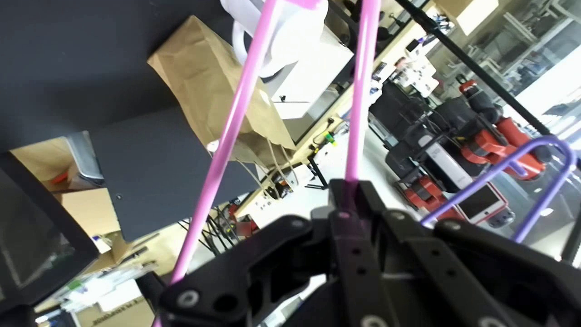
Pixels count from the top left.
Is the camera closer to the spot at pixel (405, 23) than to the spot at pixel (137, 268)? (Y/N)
Y
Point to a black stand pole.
(472, 66)
